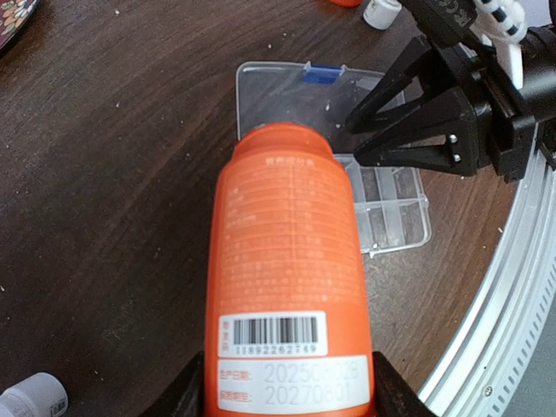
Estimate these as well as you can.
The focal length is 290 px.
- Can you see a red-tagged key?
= no
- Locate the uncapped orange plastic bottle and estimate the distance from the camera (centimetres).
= x=287, y=260, 7 cm
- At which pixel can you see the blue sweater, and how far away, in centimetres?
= can't see any blue sweater
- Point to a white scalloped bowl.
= can't see any white scalloped bowl
